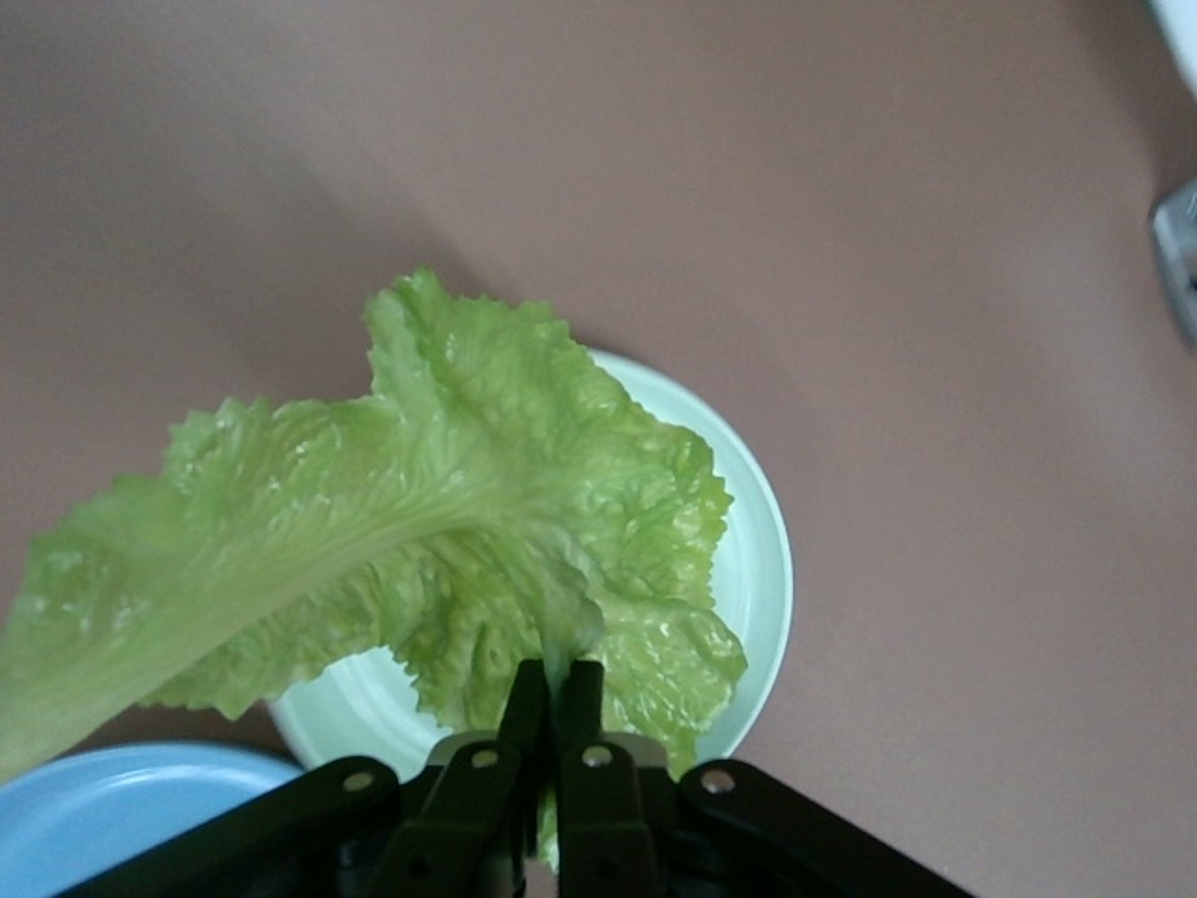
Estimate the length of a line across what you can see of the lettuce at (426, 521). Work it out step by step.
Physical size ≈ 13.7 cm
Edges: (52, 530), (724, 514)
Size in pixels = √((724 - 52)² + (530 - 514)²) = 672 px
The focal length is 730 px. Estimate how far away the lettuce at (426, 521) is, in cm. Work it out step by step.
Distance = focal length · physical size / size in pixels = 730 · 13.7 / 672 = 14.9 cm
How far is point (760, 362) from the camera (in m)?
0.297
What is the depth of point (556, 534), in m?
0.155
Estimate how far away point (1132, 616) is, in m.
0.357
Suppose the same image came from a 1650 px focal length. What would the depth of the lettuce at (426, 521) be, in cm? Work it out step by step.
Distance = focal length · physical size / size in pixels = 1650 · 13.7 / 672 = 33.6 cm
